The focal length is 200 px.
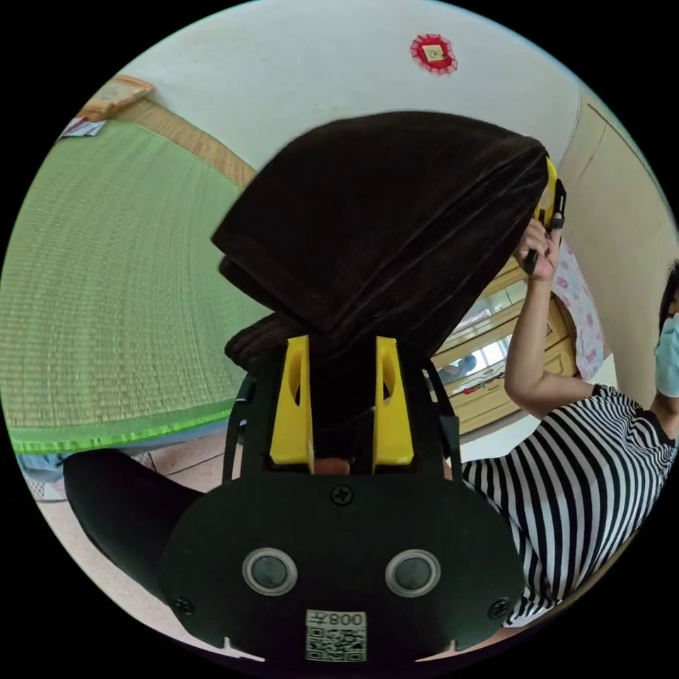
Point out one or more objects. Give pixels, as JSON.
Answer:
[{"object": "black-and-white striped shirt", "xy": [573, 481]}, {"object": "green woven mat", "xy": [113, 283]}]

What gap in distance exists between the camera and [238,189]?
23.60 inches
